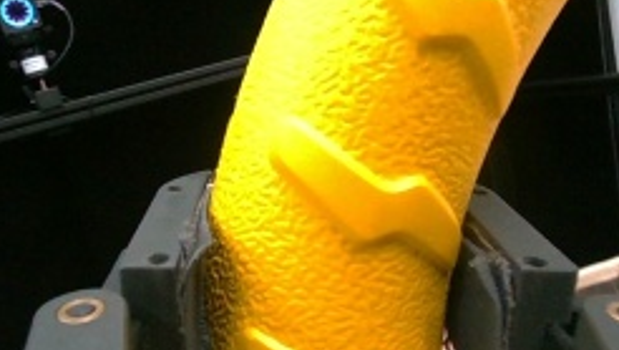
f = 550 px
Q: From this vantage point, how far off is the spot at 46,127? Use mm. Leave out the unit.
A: 995
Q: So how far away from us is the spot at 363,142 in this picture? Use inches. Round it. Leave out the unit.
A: 3
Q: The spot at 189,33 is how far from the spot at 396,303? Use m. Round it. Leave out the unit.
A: 1.17
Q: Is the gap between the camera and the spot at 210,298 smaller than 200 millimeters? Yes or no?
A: Yes
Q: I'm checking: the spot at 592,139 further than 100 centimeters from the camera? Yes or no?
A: Yes
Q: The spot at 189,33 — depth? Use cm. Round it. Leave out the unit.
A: 117
